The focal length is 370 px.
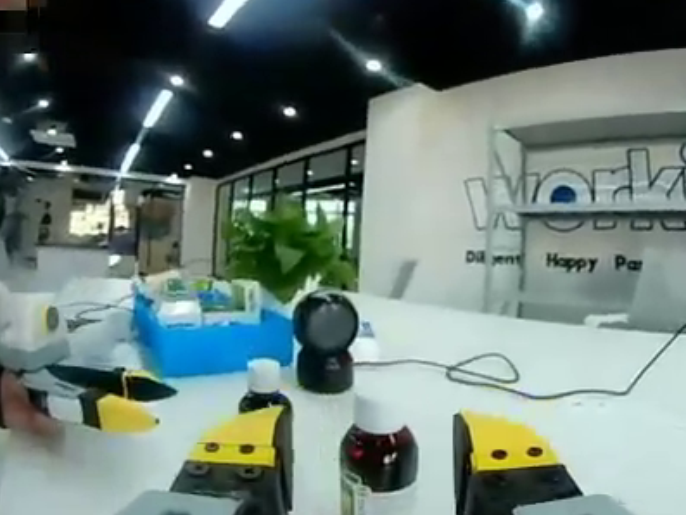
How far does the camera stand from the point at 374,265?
11.732ft

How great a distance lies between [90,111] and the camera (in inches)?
165.28

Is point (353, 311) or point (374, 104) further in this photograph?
point (374, 104)

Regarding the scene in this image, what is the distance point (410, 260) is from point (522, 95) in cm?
171.7

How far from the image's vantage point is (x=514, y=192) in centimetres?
251.4

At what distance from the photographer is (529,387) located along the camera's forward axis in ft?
1.51

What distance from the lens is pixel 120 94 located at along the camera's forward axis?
12.439 feet

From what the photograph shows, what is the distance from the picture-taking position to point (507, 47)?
2.51 m

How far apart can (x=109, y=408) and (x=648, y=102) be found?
9.866 ft

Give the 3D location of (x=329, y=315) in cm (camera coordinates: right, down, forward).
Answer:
(-1.9, 7.7, 48.5)

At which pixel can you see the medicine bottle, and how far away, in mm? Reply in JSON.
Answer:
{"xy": [379, 470], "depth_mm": 181}

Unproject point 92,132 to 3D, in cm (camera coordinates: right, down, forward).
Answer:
(-434.5, -202.4, 490.9)

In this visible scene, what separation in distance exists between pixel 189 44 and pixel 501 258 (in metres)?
3.44

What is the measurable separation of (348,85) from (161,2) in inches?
84.98

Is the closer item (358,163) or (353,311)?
(353,311)

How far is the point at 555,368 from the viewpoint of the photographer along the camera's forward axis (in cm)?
52.9

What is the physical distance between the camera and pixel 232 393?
0.45 meters

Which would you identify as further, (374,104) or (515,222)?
(374,104)

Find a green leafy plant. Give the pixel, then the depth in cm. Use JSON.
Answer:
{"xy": [284, 254], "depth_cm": 81.5}
